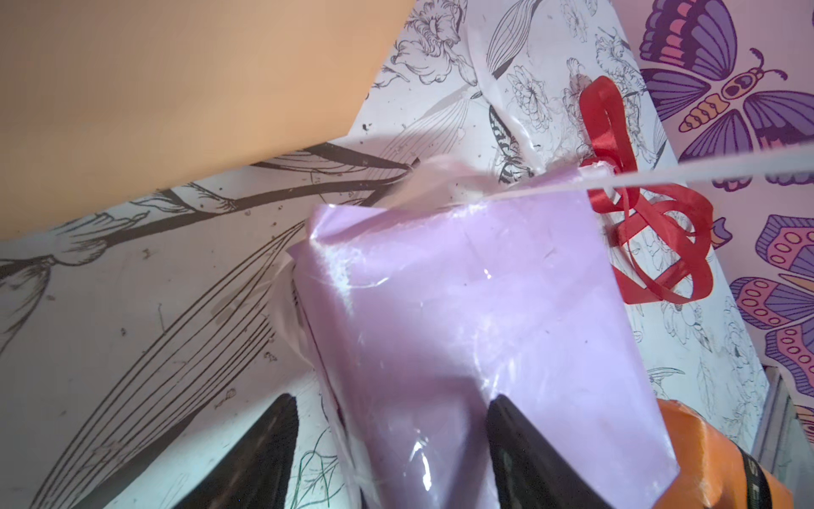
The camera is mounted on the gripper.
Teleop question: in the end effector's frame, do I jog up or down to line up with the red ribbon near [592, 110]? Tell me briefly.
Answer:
It's up in the gripper's frame.
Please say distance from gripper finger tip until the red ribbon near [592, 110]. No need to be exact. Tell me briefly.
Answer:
About 35 cm.
